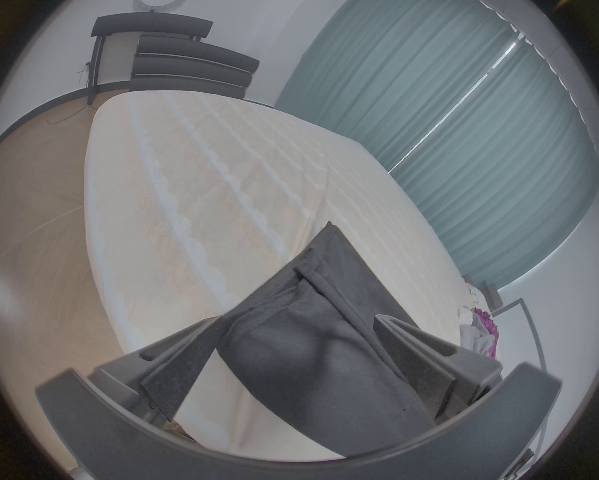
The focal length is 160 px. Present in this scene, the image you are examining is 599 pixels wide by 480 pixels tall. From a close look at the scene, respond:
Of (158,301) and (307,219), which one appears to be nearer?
(158,301)

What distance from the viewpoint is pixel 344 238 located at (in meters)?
0.22

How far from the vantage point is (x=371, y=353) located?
0.457 ft

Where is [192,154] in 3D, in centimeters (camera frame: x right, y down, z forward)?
(-13.6, -10.9, 16.9)

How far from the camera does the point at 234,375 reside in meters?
0.09

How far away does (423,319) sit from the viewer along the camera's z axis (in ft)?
0.86

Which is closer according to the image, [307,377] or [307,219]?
[307,377]

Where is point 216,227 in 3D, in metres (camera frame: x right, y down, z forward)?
(-0.078, -0.011, 0.143)

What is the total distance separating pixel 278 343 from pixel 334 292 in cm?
7.0

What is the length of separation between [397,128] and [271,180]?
63.19 inches

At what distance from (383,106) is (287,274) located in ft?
5.86

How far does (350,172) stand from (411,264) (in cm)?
32.2

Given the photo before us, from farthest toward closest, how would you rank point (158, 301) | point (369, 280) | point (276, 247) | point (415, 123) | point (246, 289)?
point (415, 123), point (369, 280), point (276, 247), point (246, 289), point (158, 301)

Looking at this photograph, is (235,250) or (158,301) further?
(235,250)

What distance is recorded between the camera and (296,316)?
0.13 meters

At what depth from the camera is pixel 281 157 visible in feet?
0.94

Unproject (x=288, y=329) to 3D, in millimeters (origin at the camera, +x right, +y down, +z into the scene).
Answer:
(-8, 70, 117)

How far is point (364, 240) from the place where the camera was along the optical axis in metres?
0.28

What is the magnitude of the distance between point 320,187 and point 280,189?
99mm

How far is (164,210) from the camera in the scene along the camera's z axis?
11.8cm

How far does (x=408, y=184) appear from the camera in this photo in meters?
1.29

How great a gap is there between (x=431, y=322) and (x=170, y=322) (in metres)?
0.44

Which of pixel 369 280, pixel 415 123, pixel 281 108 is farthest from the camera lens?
pixel 281 108
